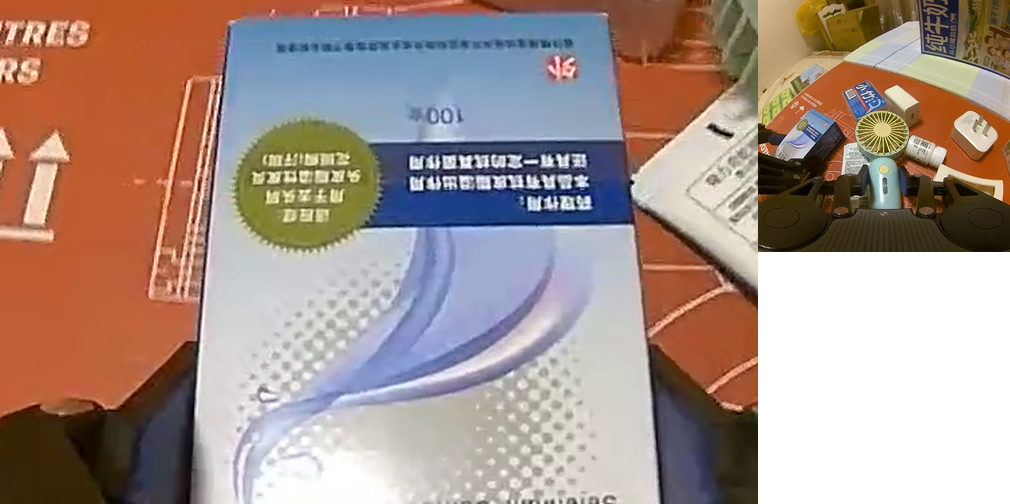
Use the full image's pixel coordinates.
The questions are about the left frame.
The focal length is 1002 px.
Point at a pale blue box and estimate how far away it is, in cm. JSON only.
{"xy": [424, 316], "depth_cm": 13.1}
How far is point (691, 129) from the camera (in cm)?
20.0
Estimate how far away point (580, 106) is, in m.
0.147
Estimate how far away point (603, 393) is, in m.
0.125
